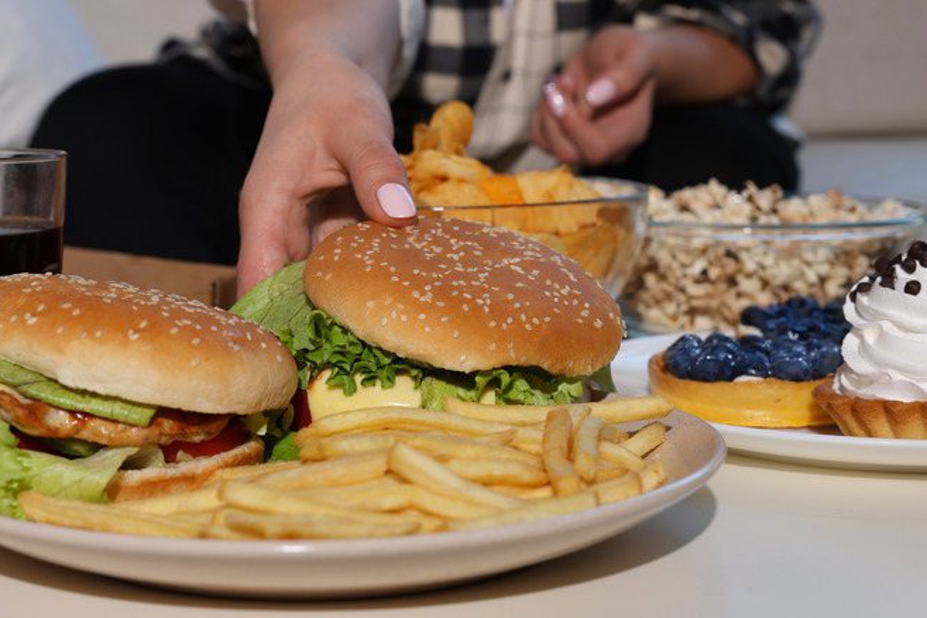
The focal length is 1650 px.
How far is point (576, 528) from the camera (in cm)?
46.8
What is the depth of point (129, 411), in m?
0.530
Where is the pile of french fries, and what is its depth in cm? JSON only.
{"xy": [408, 474], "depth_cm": 48.5}
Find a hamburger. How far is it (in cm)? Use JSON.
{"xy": [438, 319], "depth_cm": 57.1}
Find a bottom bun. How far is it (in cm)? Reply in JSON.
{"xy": [116, 486], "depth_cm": 52.4}
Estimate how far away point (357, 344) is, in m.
0.599
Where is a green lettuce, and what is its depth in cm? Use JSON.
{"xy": [384, 364], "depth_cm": 59.7}
